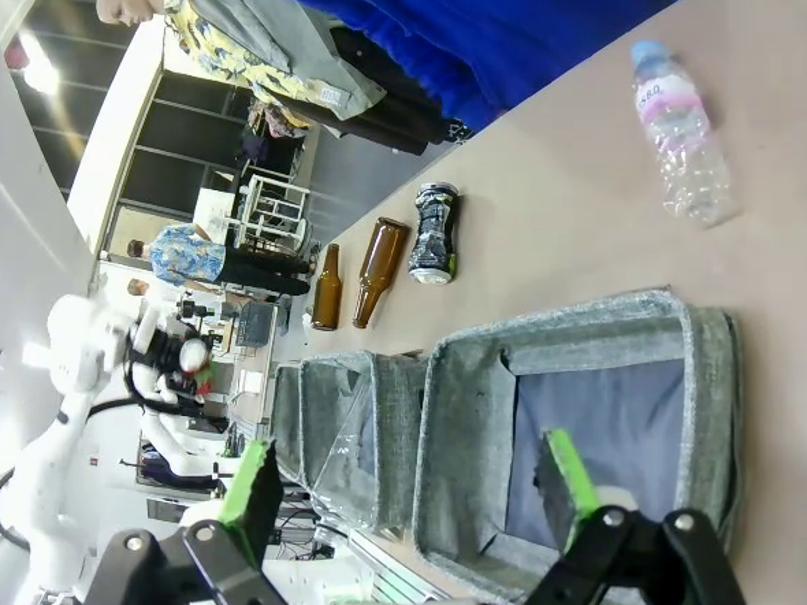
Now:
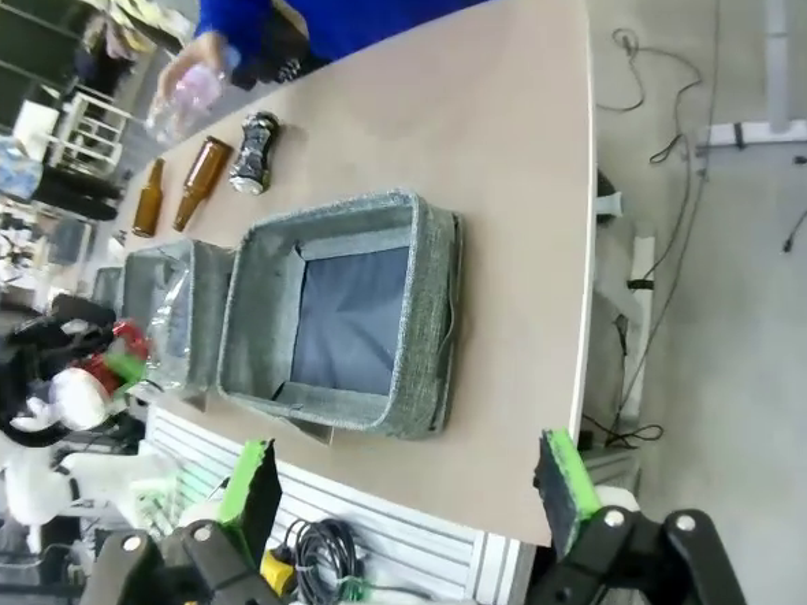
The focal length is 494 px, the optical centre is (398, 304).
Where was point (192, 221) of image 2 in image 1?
[375, 315]
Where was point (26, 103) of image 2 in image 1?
[201, 190]
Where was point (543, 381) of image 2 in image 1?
out of view
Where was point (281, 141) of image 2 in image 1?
[464, 215]
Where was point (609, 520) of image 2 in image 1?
on the gripper
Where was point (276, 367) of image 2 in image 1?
[486, 513]
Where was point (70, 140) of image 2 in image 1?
[251, 220]
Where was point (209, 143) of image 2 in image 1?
[382, 225]
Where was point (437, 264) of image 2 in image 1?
[718, 408]
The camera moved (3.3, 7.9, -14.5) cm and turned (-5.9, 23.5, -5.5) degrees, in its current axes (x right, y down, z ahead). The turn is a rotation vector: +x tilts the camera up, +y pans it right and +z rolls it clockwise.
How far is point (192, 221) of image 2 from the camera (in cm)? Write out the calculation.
Match in image 1: (375, 315)
Lens distortion: too large to triangulate
Depth by eye ≈ 92.7 cm
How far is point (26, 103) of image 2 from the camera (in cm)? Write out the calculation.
Match in image 1: (201, 190)
Lens distortion: too large to triangulate
Depth by eye ≈ 381.0 cm
